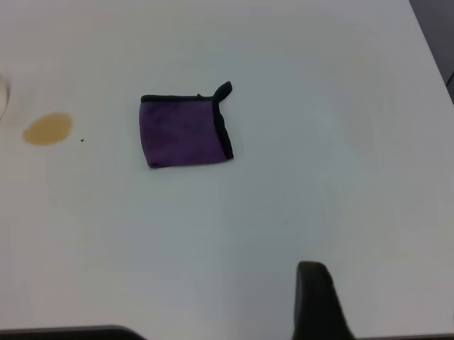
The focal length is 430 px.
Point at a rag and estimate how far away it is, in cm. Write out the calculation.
Position in the image: (184, 133)
Edge pixels: (140, 128), (224, 122)
Span in pixels = √((224 - 140)² + (128 - 122)²) = 84 px
Real span ≈ 11.4 cm
Distance = focal length × real span / span in pixels = 430 × 11.4 / 84 = 58.4 cm
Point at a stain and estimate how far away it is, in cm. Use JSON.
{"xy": [48, 129], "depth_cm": 59.5}
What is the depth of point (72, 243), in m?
0.506
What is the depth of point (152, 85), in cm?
63.7
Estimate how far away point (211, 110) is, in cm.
59.9
